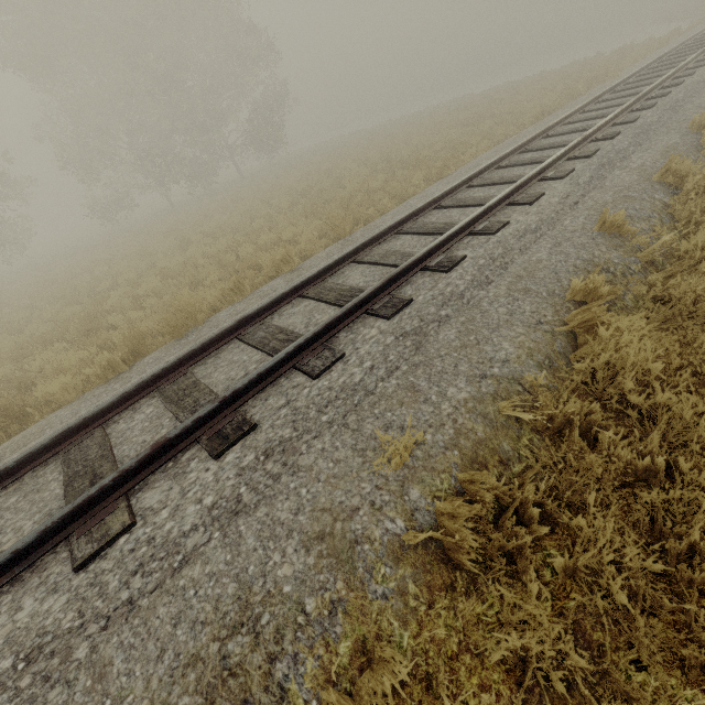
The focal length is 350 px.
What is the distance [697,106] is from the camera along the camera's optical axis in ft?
26.8

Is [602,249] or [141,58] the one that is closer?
[602,249]

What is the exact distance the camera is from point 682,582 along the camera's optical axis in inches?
82.0

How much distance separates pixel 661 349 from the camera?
8.61 ft

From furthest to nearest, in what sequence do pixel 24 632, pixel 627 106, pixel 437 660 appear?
pixel 627 106 > pixel 24 632 > pixel 437 660

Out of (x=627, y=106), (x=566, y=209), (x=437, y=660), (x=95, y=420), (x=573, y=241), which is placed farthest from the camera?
(x=627, y=106)

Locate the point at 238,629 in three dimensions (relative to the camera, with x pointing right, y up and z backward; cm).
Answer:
(-71, -172, -219)

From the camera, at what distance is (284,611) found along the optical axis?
2.22m

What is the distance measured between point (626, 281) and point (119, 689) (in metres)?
5.69

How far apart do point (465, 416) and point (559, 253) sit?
3032 millimetres

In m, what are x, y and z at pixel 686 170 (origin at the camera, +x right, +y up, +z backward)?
(5.07, 2.76, -5.34)

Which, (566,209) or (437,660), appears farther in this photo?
(566,209)

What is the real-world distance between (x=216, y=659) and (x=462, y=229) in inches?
226

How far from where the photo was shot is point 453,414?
308 cm

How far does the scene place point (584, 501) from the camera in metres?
2.50

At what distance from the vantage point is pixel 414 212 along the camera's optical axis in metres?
6.95

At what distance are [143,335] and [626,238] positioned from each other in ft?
27.6

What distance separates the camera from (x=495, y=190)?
718 centimetres

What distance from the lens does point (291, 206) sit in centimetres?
1418

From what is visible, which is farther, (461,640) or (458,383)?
(458,383)
